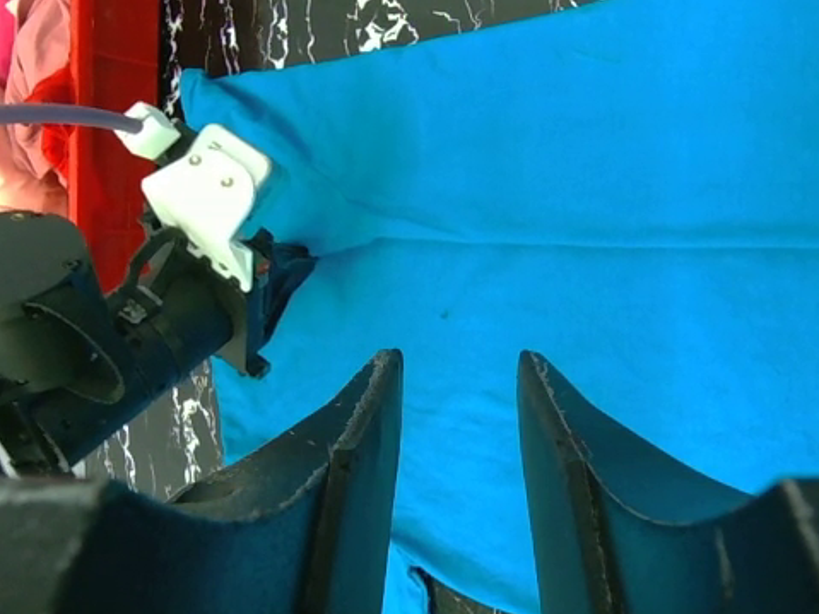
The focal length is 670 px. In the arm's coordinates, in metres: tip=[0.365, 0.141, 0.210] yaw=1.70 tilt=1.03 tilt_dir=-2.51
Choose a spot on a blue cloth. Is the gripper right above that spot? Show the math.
Blue cloth: at (715, 188)
Going straight down, the gripper lands at: (733, 315)
Offset right in the image ≈ -0.007 m
Offset up in the image ≈ 0.056 m
Image right, in the arm's axes = (cos(yaw), sin(yaw)) = (cos(1.70), sin(1.70)) = (-0.129, 0.992)
Image up, in the arm's axes = (-sin(yaw), cos(yaw)) = (-0.992, -0.129)
Move = offset right * image right + offset up * image up = -0.007 * (-0.129, 0.992) + 0.056 * (-0.992, -0.129) = (-0.055, -0.014) m
New position = tip + move = (0.365, 0.141) + (-0.055, -0.014) = (0.310, 0.127) m
Distance to move = sqrt((-0.055)^2 + (-0.014)^2) = 0.057 m
Lined up (within 0.02 m)? 0.057 >= 0.02, so no
